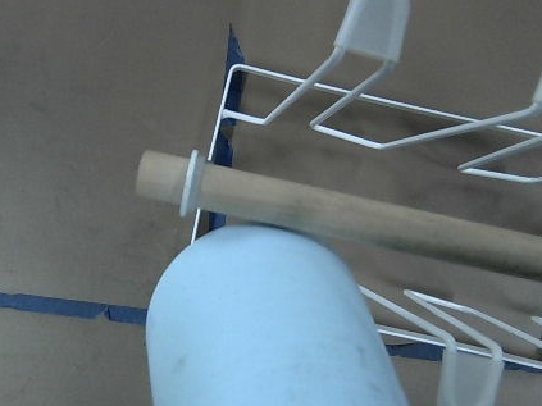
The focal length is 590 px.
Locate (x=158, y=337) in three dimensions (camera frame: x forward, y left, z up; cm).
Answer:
(15.3, 2.9, -3.5)

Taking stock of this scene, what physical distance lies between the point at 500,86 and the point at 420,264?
0.111 m

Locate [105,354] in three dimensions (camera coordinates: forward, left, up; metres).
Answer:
(0.345, 0.098, -0.089)

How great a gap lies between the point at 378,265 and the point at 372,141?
0.072m

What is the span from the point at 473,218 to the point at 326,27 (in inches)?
5.47

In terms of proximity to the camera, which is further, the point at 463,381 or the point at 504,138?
the point at 504,138

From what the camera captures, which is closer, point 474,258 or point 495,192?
point 474,258

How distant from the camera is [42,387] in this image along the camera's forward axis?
0.344 metres

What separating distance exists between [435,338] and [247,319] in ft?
0.805

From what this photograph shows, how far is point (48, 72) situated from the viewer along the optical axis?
333mm

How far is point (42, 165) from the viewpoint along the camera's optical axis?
0.337 metres

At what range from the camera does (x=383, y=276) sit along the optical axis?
0.348 meters

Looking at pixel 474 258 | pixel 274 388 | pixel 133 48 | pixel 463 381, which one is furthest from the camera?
pixel 133 48

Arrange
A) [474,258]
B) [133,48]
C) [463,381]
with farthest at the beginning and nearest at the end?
[133,48], [463,381], [474,258]

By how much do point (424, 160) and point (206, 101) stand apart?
130mm

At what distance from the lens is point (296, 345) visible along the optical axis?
12.7 centimetres

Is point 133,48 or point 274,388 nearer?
point 274,388

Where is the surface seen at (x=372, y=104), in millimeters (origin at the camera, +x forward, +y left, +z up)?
(341, -57, 56)

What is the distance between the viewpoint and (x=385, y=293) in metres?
0.349

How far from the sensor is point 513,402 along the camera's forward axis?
0.357 m

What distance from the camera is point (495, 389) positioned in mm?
201

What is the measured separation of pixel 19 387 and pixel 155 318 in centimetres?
23.3

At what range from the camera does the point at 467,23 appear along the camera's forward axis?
0.342m
